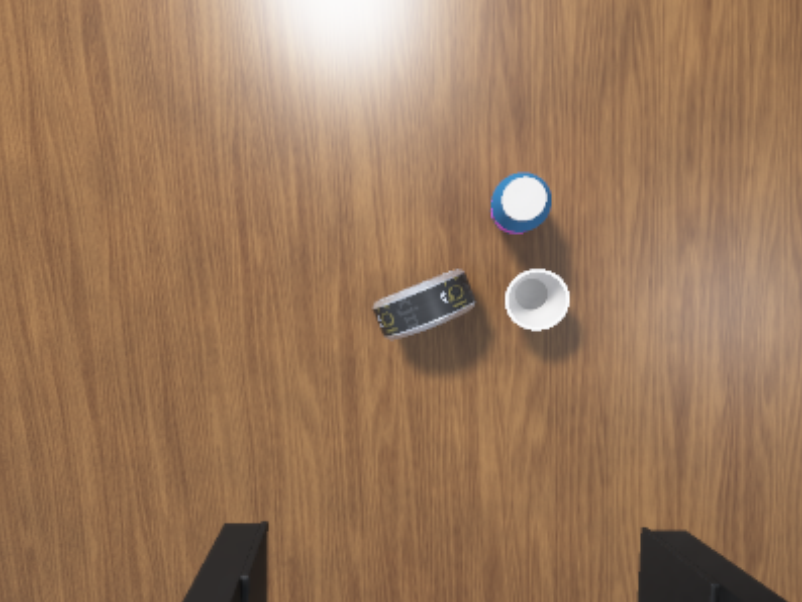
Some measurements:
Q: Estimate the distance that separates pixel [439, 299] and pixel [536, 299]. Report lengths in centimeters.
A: 11.1 centimetres
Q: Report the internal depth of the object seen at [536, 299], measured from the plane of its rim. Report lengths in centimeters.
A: 5.5 centimetres
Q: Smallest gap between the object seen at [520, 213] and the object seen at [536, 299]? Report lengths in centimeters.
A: 3.0 centimetres
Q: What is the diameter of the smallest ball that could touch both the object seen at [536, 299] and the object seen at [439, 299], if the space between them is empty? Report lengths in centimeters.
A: 2.4 centimetres
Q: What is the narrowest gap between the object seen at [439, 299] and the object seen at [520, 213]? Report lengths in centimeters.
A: 4.6 centimetres
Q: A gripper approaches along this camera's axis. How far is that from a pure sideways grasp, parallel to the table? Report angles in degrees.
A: 80°
